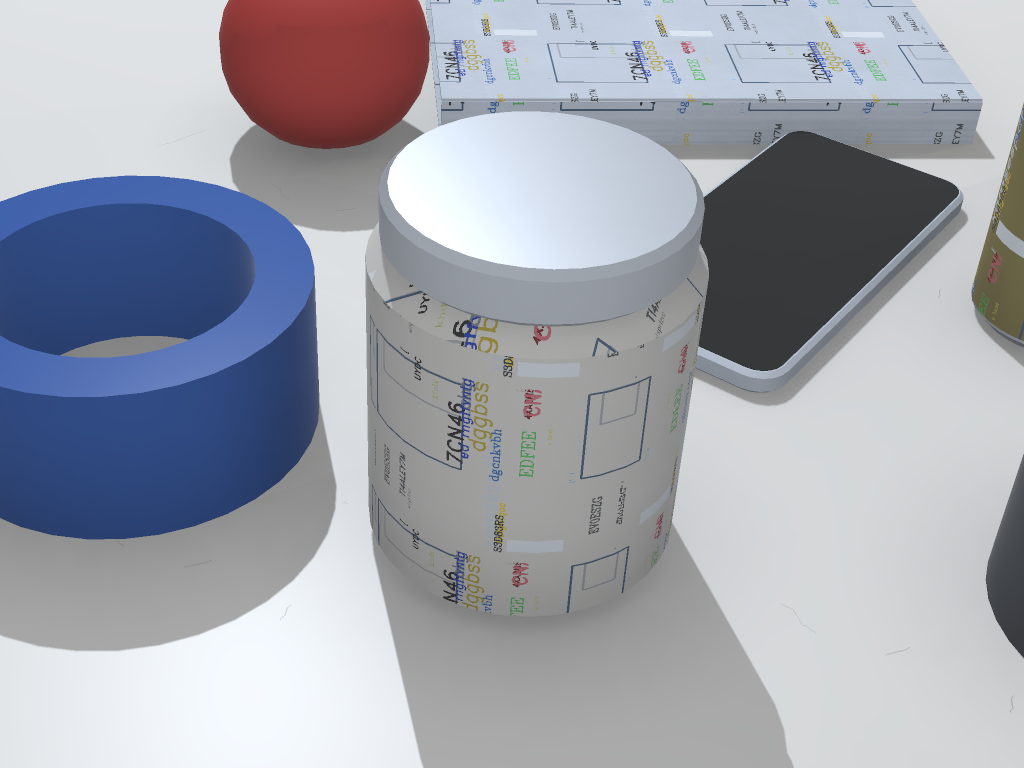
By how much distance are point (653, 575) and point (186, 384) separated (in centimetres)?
13.1

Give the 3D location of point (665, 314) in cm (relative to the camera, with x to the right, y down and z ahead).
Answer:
(3.5, -1.6, 34.1)

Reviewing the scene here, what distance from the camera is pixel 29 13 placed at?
65.5cm

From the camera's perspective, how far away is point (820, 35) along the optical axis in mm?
630

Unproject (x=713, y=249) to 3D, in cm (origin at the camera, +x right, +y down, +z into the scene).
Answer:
(6.8, -4.6, 51.4)

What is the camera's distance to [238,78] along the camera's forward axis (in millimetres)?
541

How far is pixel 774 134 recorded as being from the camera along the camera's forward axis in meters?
0.590

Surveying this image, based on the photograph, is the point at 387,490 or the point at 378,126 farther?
the point at 378,126

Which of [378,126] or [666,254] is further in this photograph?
[378,126]

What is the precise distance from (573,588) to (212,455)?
10.1cm

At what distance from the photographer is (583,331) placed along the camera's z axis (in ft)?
1.088

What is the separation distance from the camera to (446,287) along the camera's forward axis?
330mm

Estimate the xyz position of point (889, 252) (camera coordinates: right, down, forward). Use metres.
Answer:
(0.129, -0.045, 0.518)

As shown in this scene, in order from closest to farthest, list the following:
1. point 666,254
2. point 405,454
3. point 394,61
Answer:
point 666,254 < point 405,454 < point 394,61

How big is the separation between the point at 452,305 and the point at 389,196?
0.102 ft

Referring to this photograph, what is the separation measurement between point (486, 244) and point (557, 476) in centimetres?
5.9

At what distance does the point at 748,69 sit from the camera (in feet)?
1.972

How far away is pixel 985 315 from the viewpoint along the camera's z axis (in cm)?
49.5

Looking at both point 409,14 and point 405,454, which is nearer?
point 405,454

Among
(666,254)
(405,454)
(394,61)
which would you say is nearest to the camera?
(666,254)

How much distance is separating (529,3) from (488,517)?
1.121 ft

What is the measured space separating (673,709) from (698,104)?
285mm

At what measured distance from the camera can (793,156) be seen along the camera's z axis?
0.569 metres
